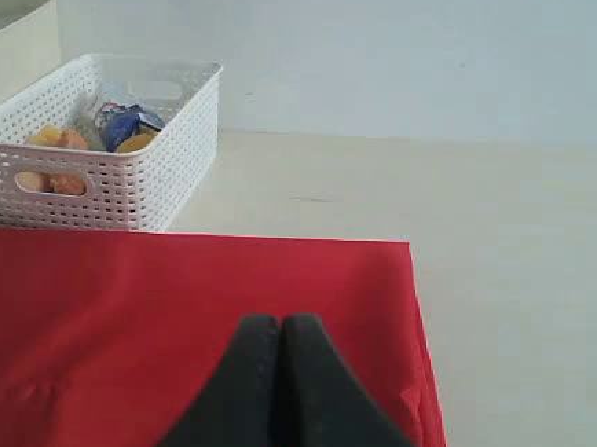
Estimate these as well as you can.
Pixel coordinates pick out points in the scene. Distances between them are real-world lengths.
How distant is the spot at [85, 212] from the spot at [520, 297]?
=> I get 310 millimetres.
Find the depth of the spot at [39, 354].
=> It's 402 millimetres away.
Q: distance between the spot at [39, 354] and the spot at [300, 392]?
=> About 350 millimetres apart.
How much more distant from the viewpoint is the spot at [85, 212] than the spot at [428, 388]?
=> Something like 109 millimetres.
